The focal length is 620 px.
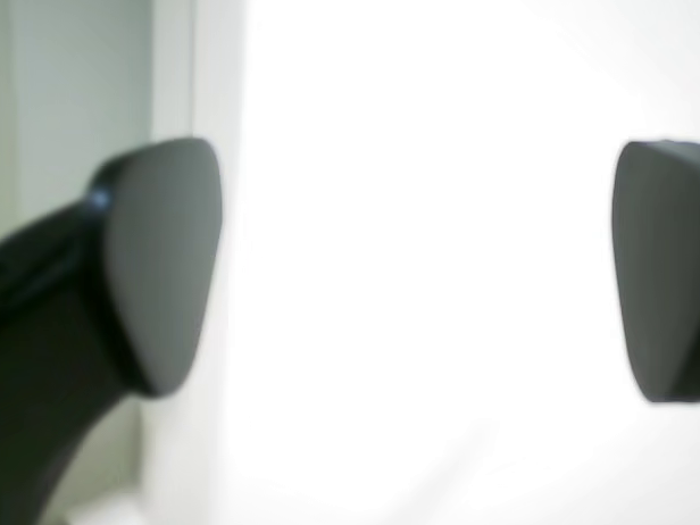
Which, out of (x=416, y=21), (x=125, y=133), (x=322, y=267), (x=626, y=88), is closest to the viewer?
(x=626, y=88)

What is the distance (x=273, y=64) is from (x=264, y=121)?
0.123 ft

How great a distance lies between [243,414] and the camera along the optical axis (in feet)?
1.61

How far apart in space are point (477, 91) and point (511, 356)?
122mm

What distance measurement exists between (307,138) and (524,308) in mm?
171

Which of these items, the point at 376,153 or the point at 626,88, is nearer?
the point at 626,88

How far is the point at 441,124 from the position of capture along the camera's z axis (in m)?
0.29

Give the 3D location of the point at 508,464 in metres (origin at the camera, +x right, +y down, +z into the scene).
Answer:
(0.077, 0.097, 0.297)

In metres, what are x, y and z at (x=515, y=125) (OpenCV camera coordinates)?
(0.072, -0.059, 0.257)

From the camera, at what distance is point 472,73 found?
0.883ft

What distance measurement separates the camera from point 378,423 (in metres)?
0.37

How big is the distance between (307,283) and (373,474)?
12.1 centimetres

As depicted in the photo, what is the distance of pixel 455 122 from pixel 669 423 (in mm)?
157

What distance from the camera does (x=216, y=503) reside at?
0.56 meters

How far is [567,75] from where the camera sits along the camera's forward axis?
0.766ft

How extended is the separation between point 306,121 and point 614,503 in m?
0.26

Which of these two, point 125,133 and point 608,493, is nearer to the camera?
point 608,493

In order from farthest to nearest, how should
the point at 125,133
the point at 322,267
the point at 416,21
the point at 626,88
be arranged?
1. the point at 125,133
2. the point at 322,267
3. the point at 416,21
4. the point at 626,88

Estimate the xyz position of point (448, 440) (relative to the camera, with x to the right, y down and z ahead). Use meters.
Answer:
(0.052, 0.092, 0.326)

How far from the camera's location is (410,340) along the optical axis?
1.093 feet

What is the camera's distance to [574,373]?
260mm

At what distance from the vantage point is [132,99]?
18.75 inches
